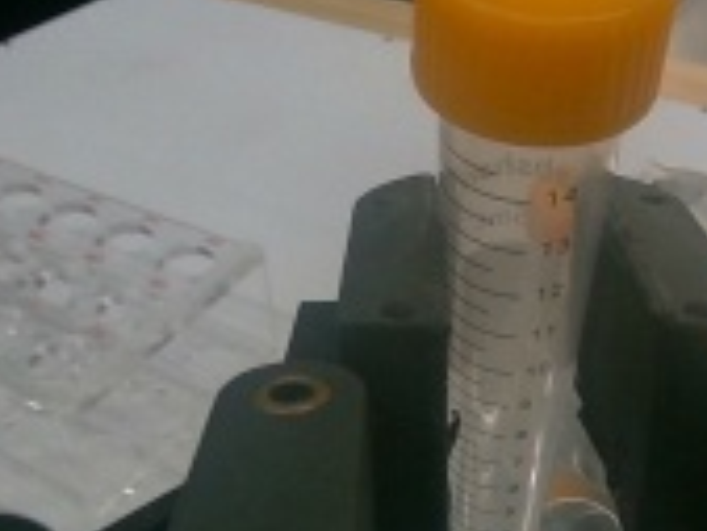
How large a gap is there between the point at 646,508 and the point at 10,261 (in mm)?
239

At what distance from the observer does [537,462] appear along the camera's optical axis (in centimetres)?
10.3

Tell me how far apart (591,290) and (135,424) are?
223mm

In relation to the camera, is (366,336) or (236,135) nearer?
(366,336)

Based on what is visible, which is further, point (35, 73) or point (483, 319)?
point (35, 73)

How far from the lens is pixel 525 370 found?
9.1cm

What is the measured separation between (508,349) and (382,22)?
22.59 inches

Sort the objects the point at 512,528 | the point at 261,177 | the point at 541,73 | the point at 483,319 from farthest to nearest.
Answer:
the point at 261,177, the point at 512,528, the point at 483,319, the point at 541,73

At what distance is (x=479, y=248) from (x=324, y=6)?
613 millimetres

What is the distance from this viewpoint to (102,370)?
0.238m

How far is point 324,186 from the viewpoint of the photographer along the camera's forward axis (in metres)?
0.436

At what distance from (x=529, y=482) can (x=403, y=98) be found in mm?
416

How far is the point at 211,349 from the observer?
1.077 ft

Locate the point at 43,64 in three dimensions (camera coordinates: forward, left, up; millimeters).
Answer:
(555, 180, 118)

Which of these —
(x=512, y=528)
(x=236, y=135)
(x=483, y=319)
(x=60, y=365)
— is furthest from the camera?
(x=236, y=135)

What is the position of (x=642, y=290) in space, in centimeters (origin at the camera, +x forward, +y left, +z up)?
(7.7, -2.5, -0.2)

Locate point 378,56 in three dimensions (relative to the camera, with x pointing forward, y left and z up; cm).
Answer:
(54.8, -1.6, 12.6)

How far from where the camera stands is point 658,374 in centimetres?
7.4

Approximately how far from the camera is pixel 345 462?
0.064m

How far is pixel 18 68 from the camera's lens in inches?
21.75

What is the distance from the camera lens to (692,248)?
0.083 meters

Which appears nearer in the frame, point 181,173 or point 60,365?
point 60,365

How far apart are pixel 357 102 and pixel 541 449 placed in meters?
0.417
